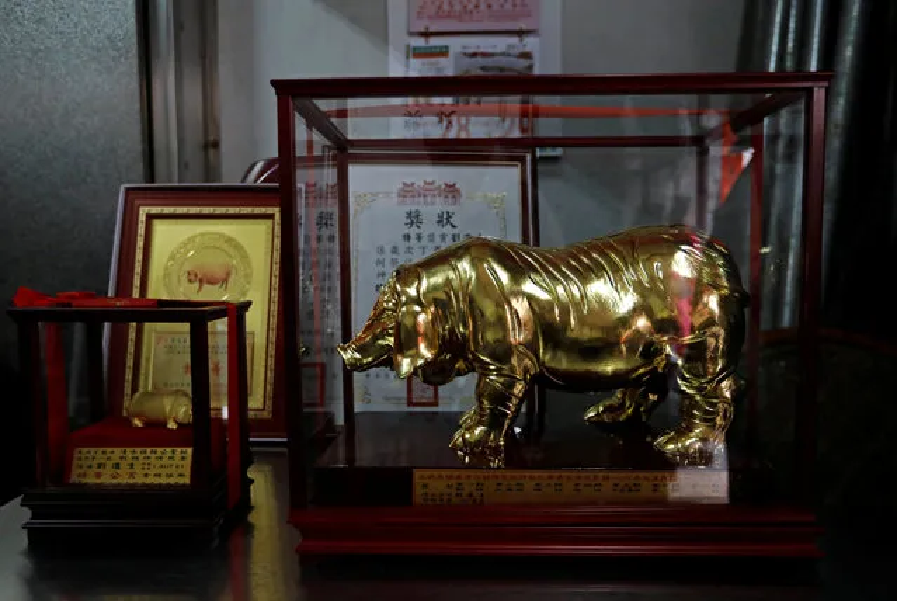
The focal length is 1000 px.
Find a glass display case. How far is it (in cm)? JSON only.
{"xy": [555, 313], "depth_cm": 95.6}
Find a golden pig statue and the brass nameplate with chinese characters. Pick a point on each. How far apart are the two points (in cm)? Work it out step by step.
Golden pig statue: at (569, 332), depth ~ 95.7 cm
Brass nameplate with chinese characters: at (566, 486), depth ~ 93.0 cm
Difference across the image ~ 14.3 cm
Depth difference = 95.7 - 93.0 = 2.7 cm
Total distance = sqrt(difference across the image**2 + depth difference**2) = sqrt(14.3**2 + 2.7**2) = 14.6 cm
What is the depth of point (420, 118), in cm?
99.6
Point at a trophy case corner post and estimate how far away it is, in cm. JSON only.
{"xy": [291, 298], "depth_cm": 93.0}
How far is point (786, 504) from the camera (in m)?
0.933
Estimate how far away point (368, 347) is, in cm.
96.7
